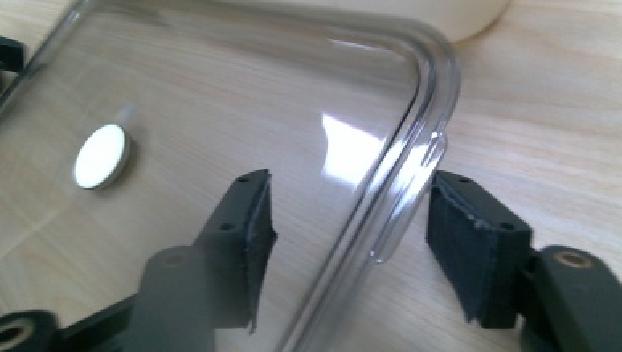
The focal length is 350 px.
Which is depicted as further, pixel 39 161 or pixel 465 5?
pixel 39 161

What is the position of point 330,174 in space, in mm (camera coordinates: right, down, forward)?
(7, -1, 134)

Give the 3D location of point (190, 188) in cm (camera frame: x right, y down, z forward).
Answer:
(-5.5, 0.6, 16.0)

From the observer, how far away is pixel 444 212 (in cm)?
8.1

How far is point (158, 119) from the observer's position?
189 millimetres

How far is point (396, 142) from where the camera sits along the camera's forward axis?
0.13m

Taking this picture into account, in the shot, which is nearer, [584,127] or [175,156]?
[584,127]

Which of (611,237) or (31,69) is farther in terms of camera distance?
(31,69)

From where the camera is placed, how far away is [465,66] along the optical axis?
129 millimetres

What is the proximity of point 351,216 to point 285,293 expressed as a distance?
0.117ft

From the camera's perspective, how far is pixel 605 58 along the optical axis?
0.363ft

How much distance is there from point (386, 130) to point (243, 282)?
0.09 metres

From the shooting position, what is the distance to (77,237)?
17.8 centimetres

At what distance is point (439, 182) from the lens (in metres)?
0.09

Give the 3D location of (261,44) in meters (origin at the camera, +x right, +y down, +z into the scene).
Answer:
(-0.025, -0.068, 0.180)

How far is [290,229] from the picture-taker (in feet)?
0.43

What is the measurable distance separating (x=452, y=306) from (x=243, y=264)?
0.07m

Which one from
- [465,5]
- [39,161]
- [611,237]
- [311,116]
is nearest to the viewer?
[611,237]

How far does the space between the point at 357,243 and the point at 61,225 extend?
0.16 meters

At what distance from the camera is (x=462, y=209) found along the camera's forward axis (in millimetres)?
73

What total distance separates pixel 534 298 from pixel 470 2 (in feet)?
0.33

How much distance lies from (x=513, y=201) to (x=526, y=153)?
1.7 cm

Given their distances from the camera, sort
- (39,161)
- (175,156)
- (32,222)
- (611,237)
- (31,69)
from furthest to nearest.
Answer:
(31,69), (39,161), (32,222), (175,156), (611,237)
